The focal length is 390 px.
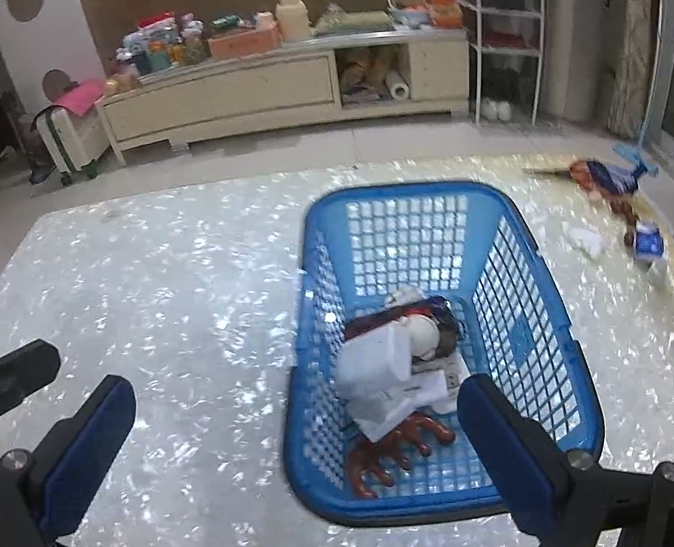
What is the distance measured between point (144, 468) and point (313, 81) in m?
1.60

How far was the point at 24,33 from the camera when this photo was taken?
1.36 meters

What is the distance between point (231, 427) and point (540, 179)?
570mm

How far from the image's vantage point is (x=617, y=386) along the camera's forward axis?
1.042 ft

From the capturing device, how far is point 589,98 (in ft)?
4.96

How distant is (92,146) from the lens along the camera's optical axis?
66.21 inches

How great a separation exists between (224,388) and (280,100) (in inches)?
59.26

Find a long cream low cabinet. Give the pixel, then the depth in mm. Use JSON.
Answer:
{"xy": [232, 93], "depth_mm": 1524}

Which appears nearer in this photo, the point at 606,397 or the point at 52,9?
the point at 606,397

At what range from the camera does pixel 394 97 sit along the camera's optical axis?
166.7 cm

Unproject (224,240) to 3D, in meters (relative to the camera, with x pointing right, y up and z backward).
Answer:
(-0.160, 0.047, -0.531)

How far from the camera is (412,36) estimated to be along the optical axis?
139.8cm

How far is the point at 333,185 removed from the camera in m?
0.60

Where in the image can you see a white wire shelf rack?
(509, 26)

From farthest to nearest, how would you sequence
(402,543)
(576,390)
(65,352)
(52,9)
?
(52,9) > (65,352) > (402,543) > (576,390)

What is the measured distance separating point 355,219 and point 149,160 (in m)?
1.74

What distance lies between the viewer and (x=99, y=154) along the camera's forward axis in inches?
68.95

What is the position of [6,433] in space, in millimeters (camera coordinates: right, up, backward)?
(-406, -207, -318)

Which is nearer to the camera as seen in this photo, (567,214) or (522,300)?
(522,300)
